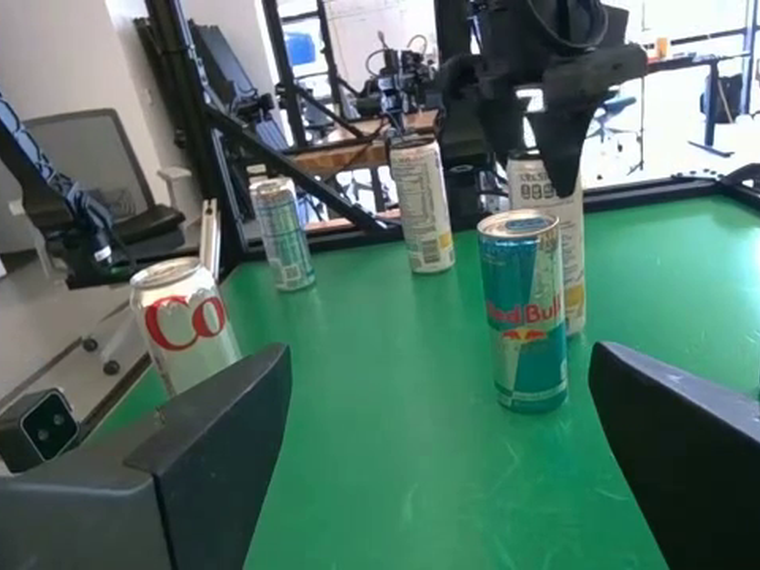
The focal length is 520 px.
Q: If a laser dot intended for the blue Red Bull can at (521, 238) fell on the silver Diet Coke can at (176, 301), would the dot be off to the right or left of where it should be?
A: Left.
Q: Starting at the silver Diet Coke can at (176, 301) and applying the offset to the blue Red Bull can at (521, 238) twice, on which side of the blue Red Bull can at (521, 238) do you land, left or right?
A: Right.
